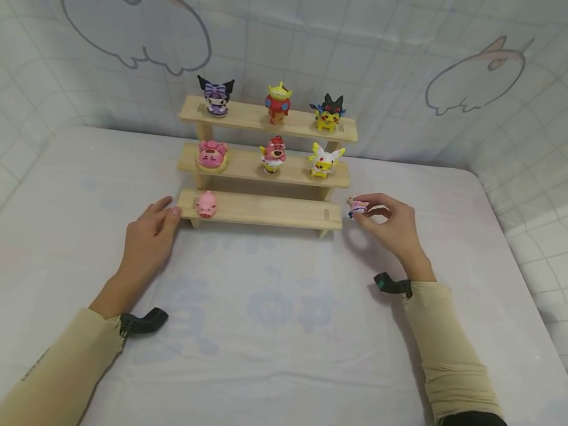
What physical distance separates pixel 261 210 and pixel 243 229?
0.201 feet

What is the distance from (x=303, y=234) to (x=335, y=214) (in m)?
0.076

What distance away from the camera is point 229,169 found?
485mm

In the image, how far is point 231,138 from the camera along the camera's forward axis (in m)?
0.640

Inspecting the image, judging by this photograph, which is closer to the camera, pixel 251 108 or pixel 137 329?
pixel 137 329

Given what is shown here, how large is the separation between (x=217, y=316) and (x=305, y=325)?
14.3 centimetres

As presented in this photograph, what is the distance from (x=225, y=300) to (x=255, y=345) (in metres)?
0.092

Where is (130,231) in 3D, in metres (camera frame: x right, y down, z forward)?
(-0.240, 0.033, 0.452)

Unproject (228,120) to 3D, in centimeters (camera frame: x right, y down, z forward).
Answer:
(-9.0, -16.7, 45.9)

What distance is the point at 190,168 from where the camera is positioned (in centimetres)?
47.0

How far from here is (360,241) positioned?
0.554 metres

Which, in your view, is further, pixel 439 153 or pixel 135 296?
pixel 439 153

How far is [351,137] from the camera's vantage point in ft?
1.551

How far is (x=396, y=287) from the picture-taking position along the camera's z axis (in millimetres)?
449

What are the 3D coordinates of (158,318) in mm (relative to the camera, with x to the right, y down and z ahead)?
(-182, 169, 416)

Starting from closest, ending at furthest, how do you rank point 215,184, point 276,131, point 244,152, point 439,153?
point 276,131
point 244,152
point 215,184
point 439,153

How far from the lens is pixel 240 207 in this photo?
506 mm

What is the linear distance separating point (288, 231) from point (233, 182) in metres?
0.161

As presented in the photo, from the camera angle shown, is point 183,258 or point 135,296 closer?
point 135,296

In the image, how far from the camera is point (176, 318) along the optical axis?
44.2 centimetres

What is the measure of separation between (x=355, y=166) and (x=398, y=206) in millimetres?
259

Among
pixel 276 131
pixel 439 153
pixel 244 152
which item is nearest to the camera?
pixel 276 131

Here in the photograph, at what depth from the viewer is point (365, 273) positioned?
51.5 centimetres
